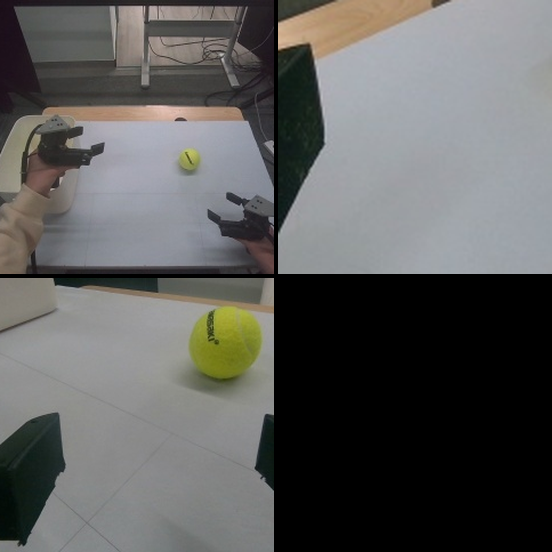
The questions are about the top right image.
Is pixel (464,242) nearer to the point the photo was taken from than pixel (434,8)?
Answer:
yes
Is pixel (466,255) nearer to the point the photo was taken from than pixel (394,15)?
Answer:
yes
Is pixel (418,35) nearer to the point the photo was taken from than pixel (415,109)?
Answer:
no
